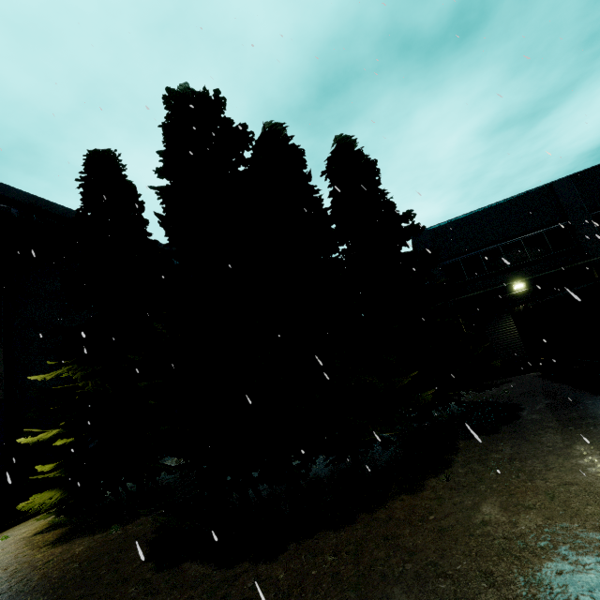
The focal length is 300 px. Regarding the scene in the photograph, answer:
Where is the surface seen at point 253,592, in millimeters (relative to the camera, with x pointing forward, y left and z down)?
(4758, 736, 4646)

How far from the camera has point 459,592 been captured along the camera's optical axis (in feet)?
12.5

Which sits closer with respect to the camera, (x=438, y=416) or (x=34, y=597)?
(x=34, y=597)

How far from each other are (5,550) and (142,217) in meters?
13.0

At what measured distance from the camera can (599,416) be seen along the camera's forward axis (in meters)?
8.27

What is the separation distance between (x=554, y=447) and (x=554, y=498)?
2.49 m

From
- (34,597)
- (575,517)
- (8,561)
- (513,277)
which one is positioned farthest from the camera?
(513,277)

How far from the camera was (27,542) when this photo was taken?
9.91 m

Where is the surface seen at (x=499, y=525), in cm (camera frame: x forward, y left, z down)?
(488, -324, 367)

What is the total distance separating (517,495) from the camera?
18.3 feet

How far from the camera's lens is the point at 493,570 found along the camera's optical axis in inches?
158

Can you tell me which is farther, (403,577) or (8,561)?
(8,561)

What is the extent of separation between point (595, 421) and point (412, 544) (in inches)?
269

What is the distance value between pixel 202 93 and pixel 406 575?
15045 millimetres

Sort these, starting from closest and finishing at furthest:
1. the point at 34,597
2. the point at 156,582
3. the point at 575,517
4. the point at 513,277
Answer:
the point at 575,517 → the point at 156,582 → the point at 34,597 → the point at 513,277

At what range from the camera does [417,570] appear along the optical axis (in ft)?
14.3

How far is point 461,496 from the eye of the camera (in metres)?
6.02

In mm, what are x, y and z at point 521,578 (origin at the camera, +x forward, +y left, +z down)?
(3777, -2792, 3512)

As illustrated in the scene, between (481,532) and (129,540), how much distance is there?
8510 millimetres

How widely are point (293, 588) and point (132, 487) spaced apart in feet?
41.0

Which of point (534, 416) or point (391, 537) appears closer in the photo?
point (391, 537)

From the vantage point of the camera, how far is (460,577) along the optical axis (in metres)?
4.04

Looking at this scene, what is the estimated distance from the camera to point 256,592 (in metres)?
4.74
